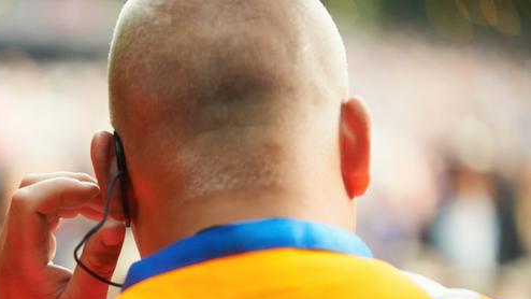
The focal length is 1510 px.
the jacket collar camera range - 0.99 meters
